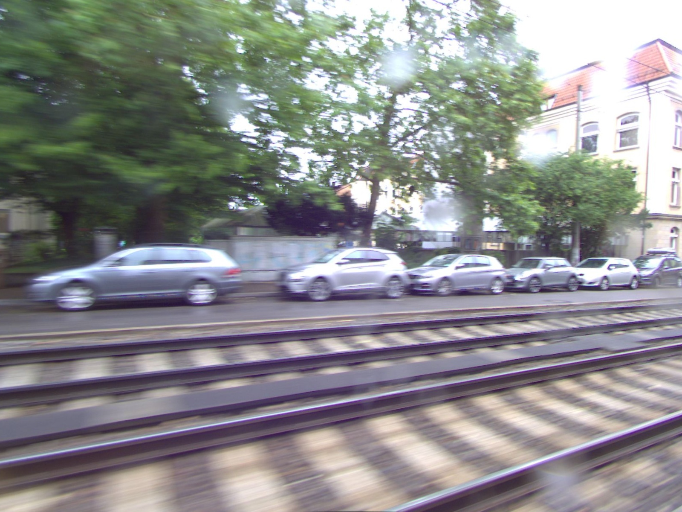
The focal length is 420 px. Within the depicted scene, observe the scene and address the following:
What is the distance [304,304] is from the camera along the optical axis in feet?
38.5

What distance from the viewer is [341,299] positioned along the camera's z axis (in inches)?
476

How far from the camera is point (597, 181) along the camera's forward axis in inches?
873

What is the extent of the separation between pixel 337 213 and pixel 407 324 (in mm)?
12752

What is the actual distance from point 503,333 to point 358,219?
14715 millimetres

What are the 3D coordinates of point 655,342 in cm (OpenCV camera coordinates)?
(542, 143, 700)

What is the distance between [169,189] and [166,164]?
148cm

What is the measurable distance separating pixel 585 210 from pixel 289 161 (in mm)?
16837

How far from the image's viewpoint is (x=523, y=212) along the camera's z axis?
64.2 feet

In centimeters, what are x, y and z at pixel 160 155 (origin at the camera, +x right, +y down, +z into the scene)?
(-459, -244, 1087)

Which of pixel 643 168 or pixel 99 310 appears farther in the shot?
pixel 643 168

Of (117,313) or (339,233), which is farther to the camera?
(339,233)

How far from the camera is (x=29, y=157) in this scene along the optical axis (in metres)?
9.09

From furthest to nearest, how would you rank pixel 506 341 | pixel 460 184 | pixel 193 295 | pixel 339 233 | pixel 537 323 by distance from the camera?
pixel 460 184, pixel 339 233, pixel 193 295, pixel 537 323, pixel 506 341

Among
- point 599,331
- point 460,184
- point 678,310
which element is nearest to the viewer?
point 599,331

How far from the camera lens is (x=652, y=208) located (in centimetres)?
2978

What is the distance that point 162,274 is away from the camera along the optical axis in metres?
10.1

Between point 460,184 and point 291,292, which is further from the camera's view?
point 460,184

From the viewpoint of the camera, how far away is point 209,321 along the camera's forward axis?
6951 mm

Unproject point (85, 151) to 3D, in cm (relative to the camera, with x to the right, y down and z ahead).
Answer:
(-559, -219, 946)

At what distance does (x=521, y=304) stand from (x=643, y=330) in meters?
3.06

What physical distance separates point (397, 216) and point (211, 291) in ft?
30.0

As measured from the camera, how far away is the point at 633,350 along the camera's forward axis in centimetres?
614
